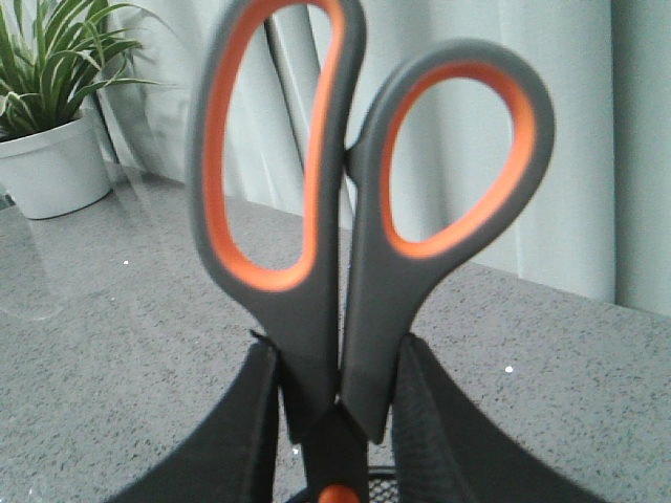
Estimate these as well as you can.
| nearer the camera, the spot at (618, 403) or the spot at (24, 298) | the spot at (618, 403) |
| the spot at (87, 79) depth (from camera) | 76 cm |
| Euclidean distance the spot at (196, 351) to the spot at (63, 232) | 44 cm |
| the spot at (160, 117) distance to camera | 79 cm |
